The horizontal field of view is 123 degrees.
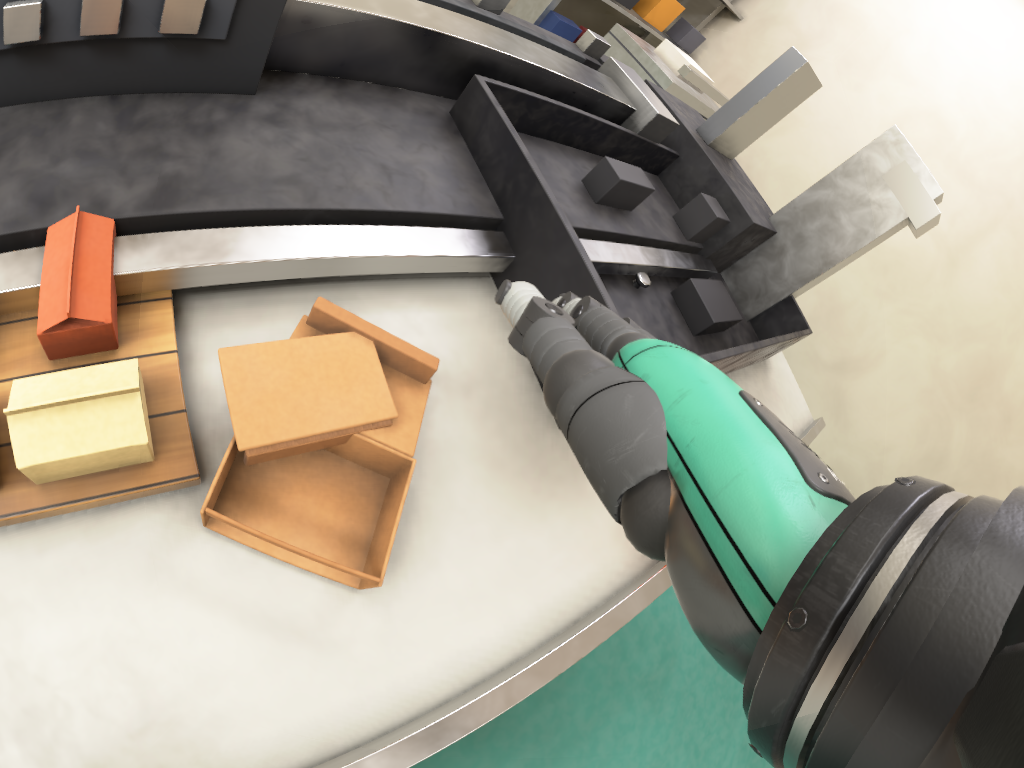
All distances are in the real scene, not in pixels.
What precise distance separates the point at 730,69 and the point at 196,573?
10.988 ft

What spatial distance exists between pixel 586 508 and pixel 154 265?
1.541 ft

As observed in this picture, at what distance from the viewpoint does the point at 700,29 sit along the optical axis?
2.351 m

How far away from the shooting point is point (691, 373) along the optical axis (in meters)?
0.110

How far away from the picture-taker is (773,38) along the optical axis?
204.9cm

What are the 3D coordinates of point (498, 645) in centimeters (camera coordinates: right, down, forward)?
(-1.2, 22.8, 37.2)

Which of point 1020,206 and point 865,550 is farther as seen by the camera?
point 1020,206

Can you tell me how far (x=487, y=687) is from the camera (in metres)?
0.332

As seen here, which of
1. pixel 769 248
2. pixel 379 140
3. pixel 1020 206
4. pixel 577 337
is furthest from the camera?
pixel 1020 206

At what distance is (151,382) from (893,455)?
2.975m

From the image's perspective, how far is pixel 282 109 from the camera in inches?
16.30

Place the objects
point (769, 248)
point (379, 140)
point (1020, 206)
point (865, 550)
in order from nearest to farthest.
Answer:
point (865, 550)
point (379, 140)
point (769, 248)
point (1020, 206)

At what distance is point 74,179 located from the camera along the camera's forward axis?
25.2 cm

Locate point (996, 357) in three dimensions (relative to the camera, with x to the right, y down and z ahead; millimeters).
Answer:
(2450, -134, 1516)

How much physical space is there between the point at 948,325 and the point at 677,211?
6.822 feet

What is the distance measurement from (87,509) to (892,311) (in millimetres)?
2924

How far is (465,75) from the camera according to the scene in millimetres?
566

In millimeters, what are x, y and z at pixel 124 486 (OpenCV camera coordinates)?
(-264, 70, 245)

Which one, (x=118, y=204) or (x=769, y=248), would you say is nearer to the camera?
(x=118, y=204)

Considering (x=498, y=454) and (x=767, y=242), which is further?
(x=767, y=242)

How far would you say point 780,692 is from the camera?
5.0 centimetres

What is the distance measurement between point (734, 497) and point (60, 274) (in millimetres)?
397

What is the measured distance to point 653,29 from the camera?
215.5 centimetres
